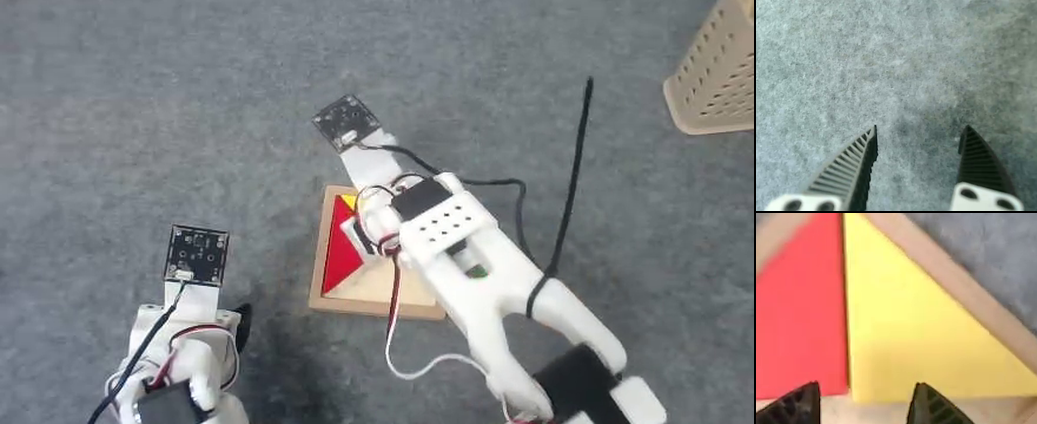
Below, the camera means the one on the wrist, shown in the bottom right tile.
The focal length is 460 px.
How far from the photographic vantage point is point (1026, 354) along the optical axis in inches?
6.58

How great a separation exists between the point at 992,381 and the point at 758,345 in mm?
82

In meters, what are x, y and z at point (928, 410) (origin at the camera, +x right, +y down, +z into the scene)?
(0.008, 0.022, 0.115)

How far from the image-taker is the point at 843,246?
0.156m

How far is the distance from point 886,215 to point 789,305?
45mm

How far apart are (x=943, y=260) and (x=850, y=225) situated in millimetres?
34

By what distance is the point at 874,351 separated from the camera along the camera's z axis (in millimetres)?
159

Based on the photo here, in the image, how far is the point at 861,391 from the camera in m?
0.159

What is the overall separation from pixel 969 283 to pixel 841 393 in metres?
0.058

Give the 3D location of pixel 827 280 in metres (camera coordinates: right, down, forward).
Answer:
(-0.023, -0.013, 0.155)

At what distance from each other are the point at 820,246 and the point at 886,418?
0.064 m

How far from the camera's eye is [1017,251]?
0.569 feet

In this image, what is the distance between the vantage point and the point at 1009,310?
0.175 m

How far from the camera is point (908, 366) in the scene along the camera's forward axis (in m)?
0.161

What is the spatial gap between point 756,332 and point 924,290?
5.9 centimetres

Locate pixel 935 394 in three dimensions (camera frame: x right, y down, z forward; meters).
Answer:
(0.010, 0.019, 0.120)

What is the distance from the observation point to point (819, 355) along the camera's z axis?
0.156 meters

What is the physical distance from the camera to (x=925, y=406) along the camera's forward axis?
0.116 metres
